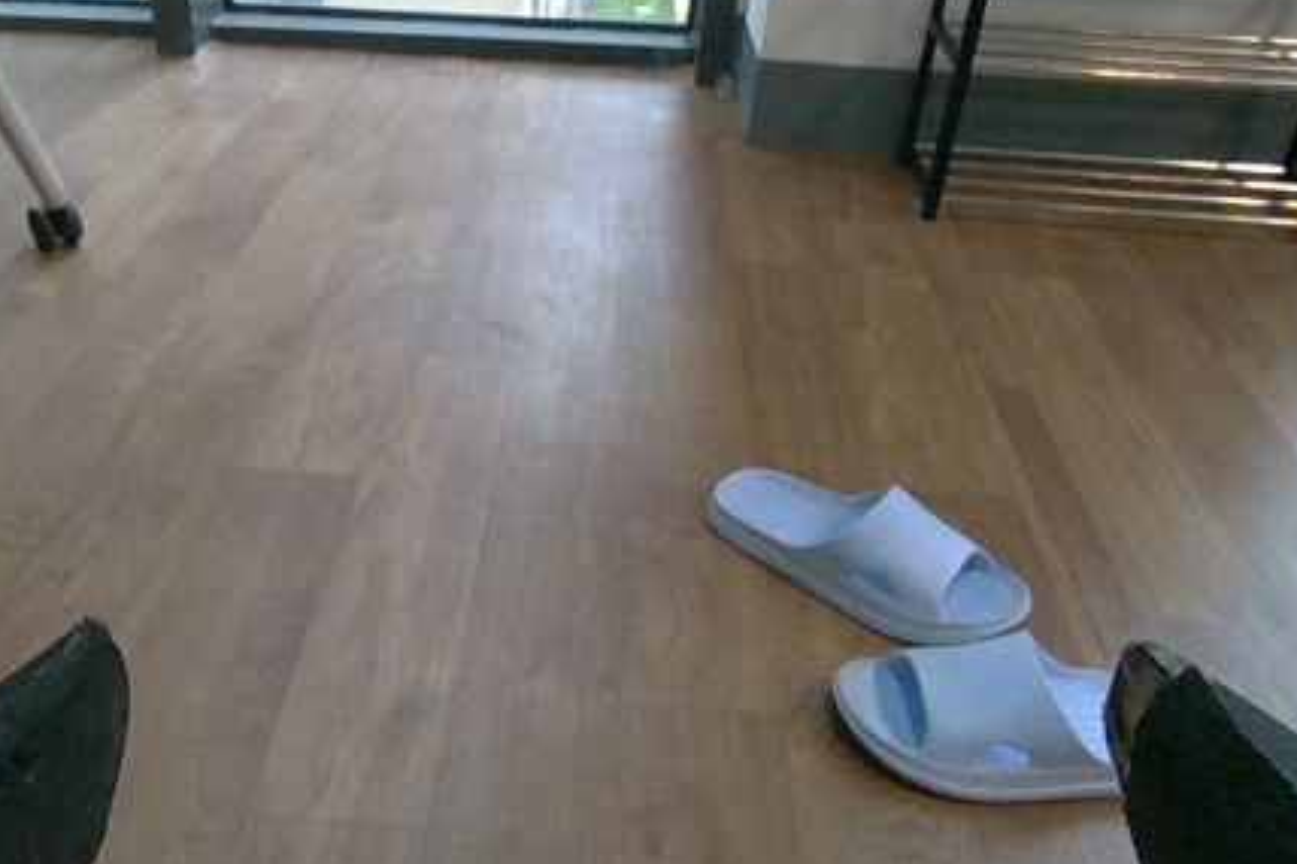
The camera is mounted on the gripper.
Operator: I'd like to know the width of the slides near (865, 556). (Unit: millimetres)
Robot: Somewhere near 96 millimetres.
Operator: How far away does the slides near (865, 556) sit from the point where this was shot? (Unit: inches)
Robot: Close to 32 inches.
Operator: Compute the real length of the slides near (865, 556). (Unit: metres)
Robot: About 0.23 metres.
